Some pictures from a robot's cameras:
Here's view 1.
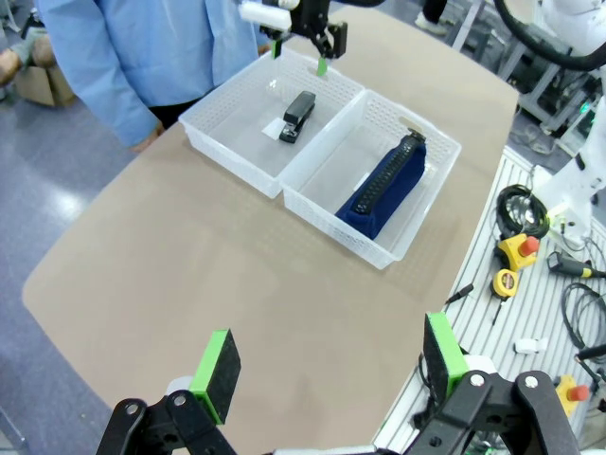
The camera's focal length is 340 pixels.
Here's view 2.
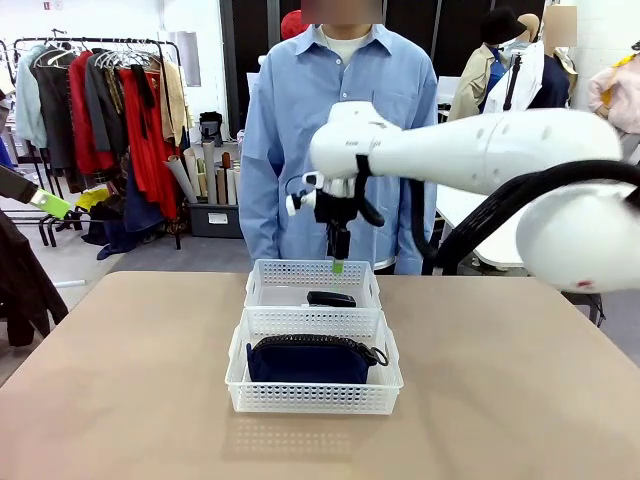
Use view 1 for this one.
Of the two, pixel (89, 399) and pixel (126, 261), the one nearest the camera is pixel (126, 261).
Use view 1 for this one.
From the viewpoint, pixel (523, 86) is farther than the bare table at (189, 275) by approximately 152.8cm.
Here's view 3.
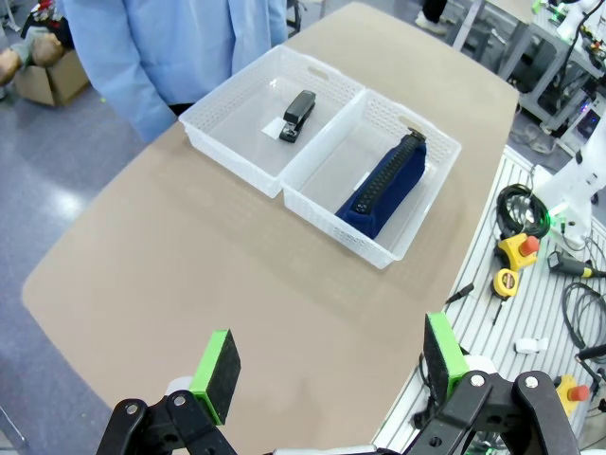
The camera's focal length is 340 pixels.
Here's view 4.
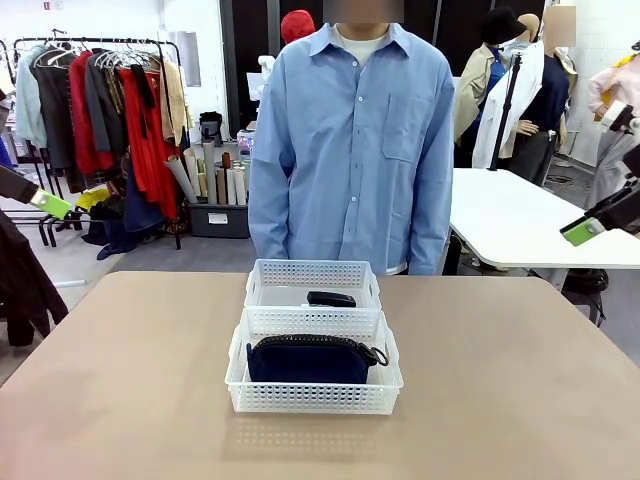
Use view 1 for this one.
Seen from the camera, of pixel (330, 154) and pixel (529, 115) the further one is pixel (529, 115).
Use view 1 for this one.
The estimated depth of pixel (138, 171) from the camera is 57.1cm.
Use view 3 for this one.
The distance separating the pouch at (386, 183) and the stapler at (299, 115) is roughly 21.2cm.
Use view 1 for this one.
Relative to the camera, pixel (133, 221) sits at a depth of 52.9cm.
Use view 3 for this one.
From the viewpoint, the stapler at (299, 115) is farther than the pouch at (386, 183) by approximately 8.6cm.
